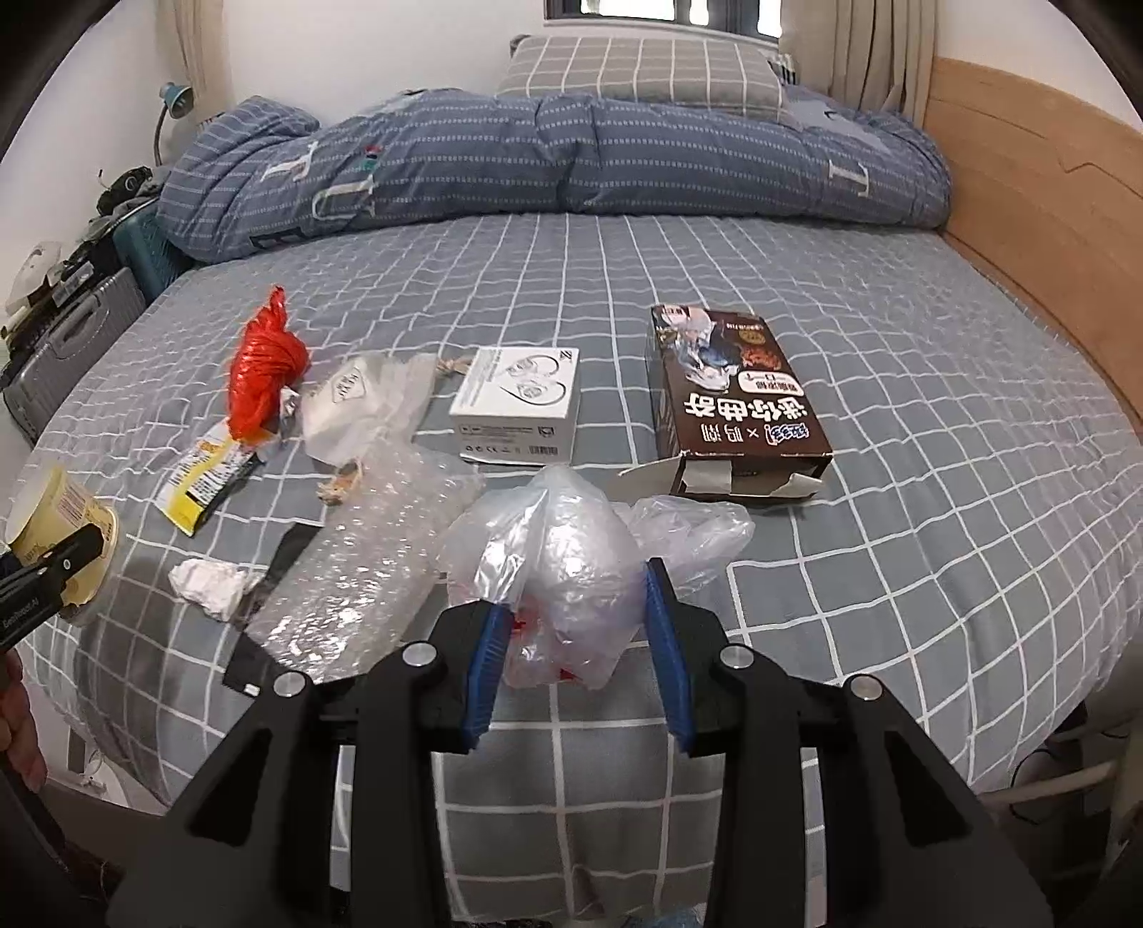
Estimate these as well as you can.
In reality, the white box at pixel x=518, y=407 is 7 cm wide.
A string stretched from the yellow wrapper at pixel x=204, y=482 to the blue folded quilt at pixel x=558, y=158 would measure 67 cm.
The direct distance between the grey checked bed sheet at pixel x=894, y=500 and the bubble wrap roll at pixel x=358, y=572 works out to 32 cm.
The straight-line distance between the brown carton at pixel x=736, y=407 and the white box at pixel x=518, y=407 is 12 cm.
